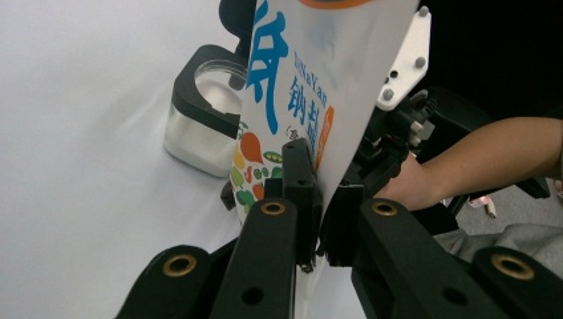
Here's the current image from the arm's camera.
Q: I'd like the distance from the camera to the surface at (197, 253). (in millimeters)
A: 62 mm
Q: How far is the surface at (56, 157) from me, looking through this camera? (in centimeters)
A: 22 cm
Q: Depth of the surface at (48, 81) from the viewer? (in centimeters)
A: 25 cm
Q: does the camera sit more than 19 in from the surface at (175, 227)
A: no
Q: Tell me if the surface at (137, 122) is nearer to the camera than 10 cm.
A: no
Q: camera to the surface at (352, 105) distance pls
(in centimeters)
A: 8 cm
